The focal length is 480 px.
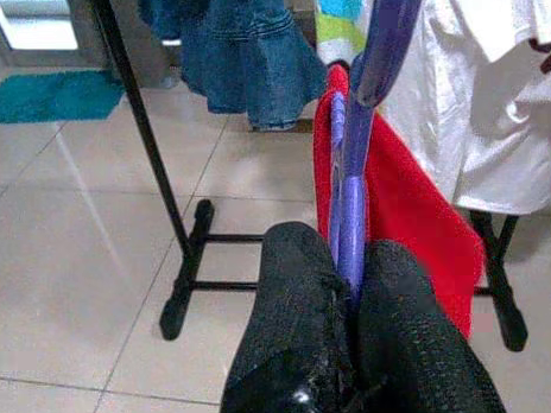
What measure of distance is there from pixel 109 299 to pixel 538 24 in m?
0.885

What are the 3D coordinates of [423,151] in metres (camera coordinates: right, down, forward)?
(0.213, -0.080, 0.682)

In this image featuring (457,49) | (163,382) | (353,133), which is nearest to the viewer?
(353,133)

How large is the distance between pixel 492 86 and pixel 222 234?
683 mm

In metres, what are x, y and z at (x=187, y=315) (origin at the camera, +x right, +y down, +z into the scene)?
(-0.174, 0.214, 0.952)

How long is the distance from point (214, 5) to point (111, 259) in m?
0.659

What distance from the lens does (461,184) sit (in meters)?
0.722

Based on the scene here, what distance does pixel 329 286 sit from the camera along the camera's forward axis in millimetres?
71

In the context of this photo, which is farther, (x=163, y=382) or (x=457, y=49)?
(x=163, y=382)

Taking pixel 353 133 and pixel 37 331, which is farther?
pixel 37 331

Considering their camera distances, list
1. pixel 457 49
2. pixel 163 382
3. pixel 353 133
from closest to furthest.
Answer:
pixel 353 133, pixel 457 49, pixel 163 382

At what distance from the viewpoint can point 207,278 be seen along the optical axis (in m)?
1.022

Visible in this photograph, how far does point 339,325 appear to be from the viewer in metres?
0.067

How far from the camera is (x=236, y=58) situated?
64.9 cm

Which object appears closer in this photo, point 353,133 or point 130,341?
point 353,133

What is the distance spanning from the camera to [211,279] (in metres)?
1.018

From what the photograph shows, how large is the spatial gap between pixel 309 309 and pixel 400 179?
70 mm

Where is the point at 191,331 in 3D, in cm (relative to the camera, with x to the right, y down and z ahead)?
(-16.0, 23.9, 92.3)

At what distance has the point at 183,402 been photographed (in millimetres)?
824

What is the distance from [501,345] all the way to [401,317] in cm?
89.3

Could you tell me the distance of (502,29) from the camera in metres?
0.517

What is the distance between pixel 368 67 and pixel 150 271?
3.366 ft

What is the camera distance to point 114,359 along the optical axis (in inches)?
35.40
